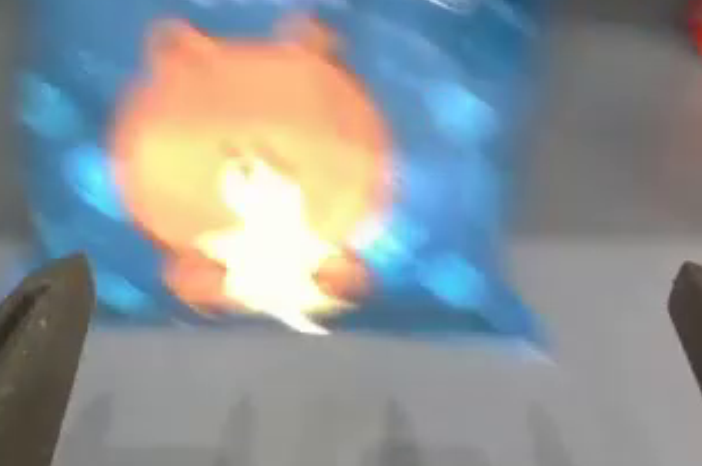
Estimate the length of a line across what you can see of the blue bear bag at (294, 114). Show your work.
Real size ≈ 16.7 cm
Opposite edges: (24, 114), (520, 114)
Size in pixels = 520 - 24 = 496 px
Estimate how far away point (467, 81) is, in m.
0.255
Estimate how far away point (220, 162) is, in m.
0.235
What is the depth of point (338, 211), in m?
0.252
